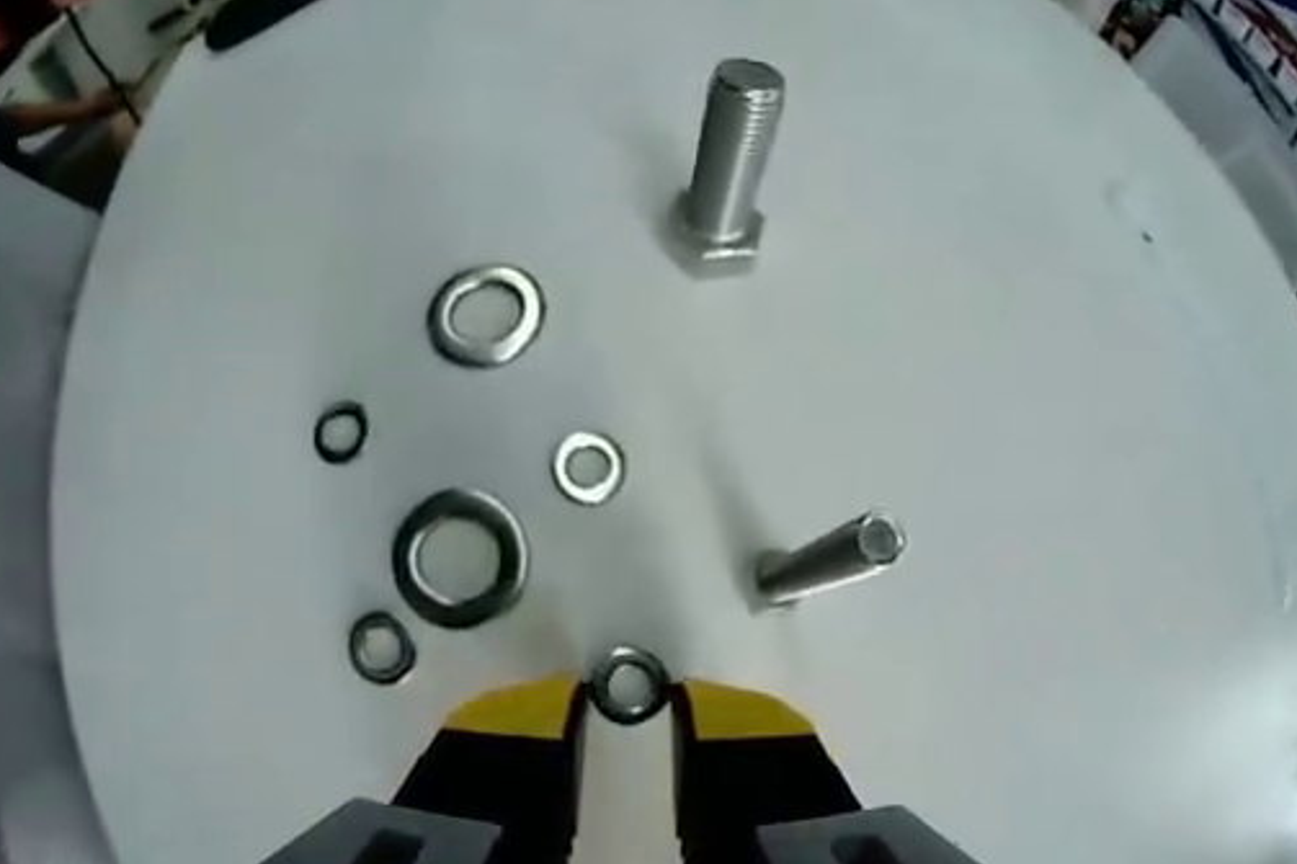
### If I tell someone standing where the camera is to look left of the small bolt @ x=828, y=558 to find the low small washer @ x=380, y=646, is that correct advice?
Yes.

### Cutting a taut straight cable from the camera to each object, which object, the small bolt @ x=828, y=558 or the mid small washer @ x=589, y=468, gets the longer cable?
The mid small washer.

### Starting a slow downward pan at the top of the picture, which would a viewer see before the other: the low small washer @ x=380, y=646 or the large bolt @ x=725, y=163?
The large bolt.

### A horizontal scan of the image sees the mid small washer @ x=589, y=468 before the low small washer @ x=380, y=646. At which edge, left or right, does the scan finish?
Left.

